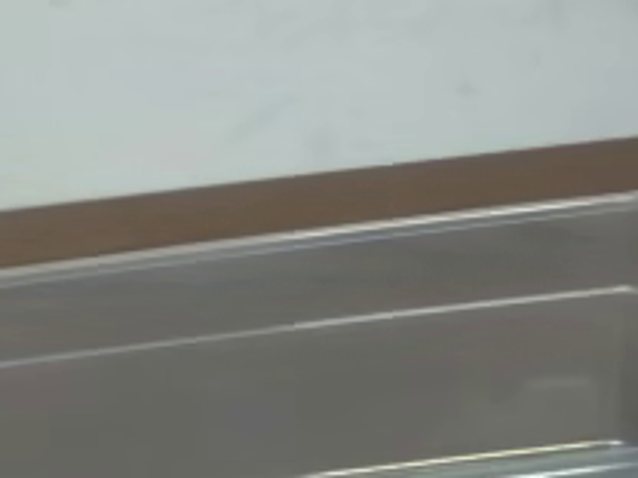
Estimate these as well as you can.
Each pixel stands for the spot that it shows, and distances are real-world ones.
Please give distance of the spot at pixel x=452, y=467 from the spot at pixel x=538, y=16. The straight-line distance between the spot at pixel x=452, y=467 and the spot at pixel x=538, y=16 is 30.7 centimetres.
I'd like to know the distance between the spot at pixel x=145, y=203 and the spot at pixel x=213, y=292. The spot at pixel x=213, y=292 lies at a distance from the spot at pixel x=145, y=203 of about 30.1 centimetres.
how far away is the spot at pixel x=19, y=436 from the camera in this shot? The camera depth at the spot at pixel x=19, y=436 is 35.9 centimetres.
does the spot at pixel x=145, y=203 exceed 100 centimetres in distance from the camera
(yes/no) no
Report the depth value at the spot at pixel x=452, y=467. From where the picture was taken, the spot at pixel x=452, y=467 is about 35.8 centimetres away.
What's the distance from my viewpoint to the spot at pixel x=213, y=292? The spot at pixel x=213, y=292 is at a depth of 33.4 centimetres.
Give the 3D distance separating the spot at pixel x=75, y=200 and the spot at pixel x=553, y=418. Measured in 3D, the distance from the spot at pixel x=75, y=200 to the spot at pixel x=553, y=418 is 38.7 centimetres.
